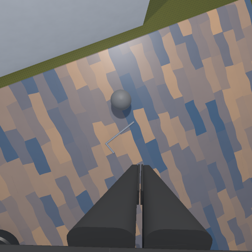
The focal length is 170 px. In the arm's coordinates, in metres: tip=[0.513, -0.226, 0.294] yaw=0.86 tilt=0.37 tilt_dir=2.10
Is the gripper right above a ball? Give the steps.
Ball: pixel (120, 99)
Going straight down, the gripper lands at: (127, 133)
Offset right in the picture: about -0.014 m
Offset up in the picture: about 0.064 m
Picture right, in the arm's axes = (cos(yaw), sin(yaw)) = (cos(0.86), sin(0.86)) = (0.652, 0.758)
Picture up, in the arm's axes = (-sin(yaw), cos(yaw)) = (-0.758, 0.652)
Move = offset right * picture right + offset up * picture up = -0.014 * (0.652, 0.758) + 0.064 * (-0.758, 0.652) = (-0.058, 0.031) m
New position = tip + move = (0.513, -0.226) + (-0.058, 0.031) = (0.455, -0.195) m
Distance to move = sqrt((-0.058)^2 + 0.031^2) = 0.066 m
Lined up (within 0.02 m)? 0.066 >= 0.02, so no
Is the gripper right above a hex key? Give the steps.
Hex key: pixel (116, 135)
Going straight down, the gripper lands at: (127, 133)
Offset right in the picture: about -0.022 m
Offset up in the picture: about -0.005 m
Picture right, in the arm's axes = (cos(yaw), sin(yaw)) = (cos(0.86), sin(0.86)) = (0.652, 0.758)
Picture up, in the arm's axes = (-sin(yaw), cos(yaw)) = (-0.758, 0.652)
Move = offset right * picture right + offset up * picture up = -0.022 * (0.652, 0.758) + (-0.005) * (-0.758, 0.652) = (-0.011, -0.020) m
New position = tip + move = (0.513, -0.226) + (-0.011, -0.020) = (0.502, -0.246) m
Distance to move = sqrt((-0.011)^2 + (-0.020)^2) = 0.023 m
Lined up (within 0.02 m)? 0.023 >= 0.02, so no
